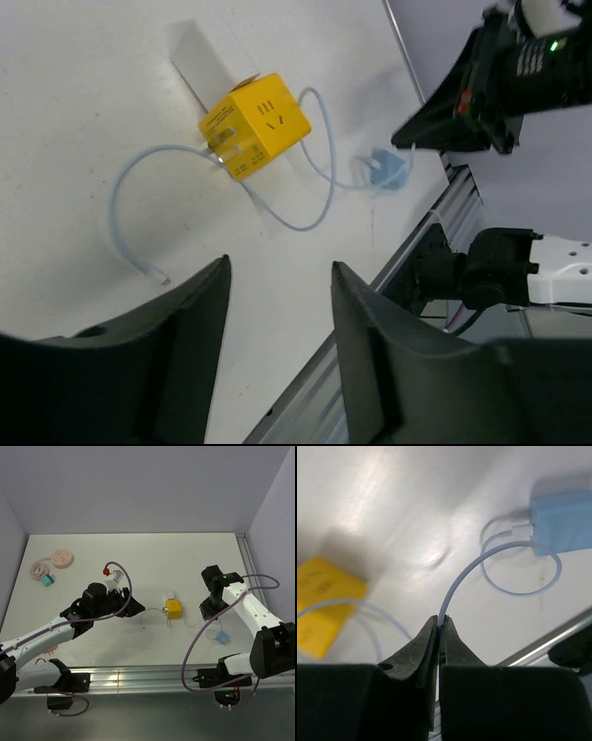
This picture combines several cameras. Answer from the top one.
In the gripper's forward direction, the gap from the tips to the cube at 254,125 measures 15 cm.
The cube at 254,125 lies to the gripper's left.
